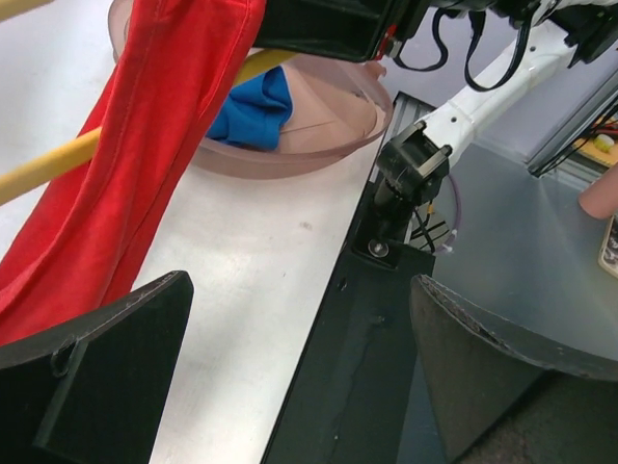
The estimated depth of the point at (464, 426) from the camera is 9 cm.
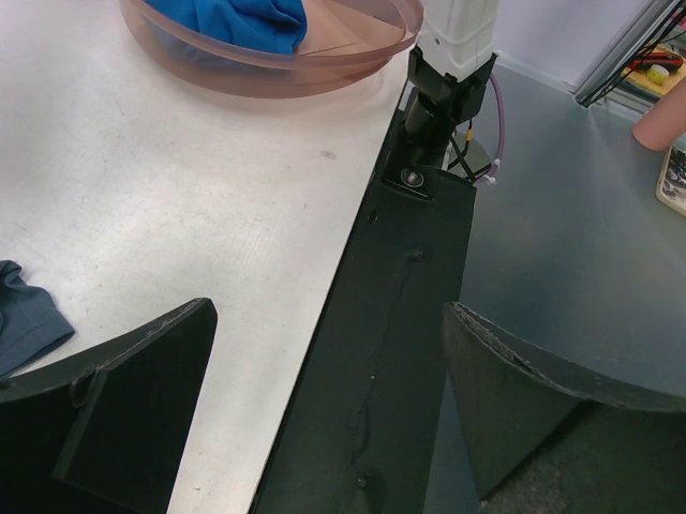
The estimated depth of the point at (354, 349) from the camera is 40 cm.
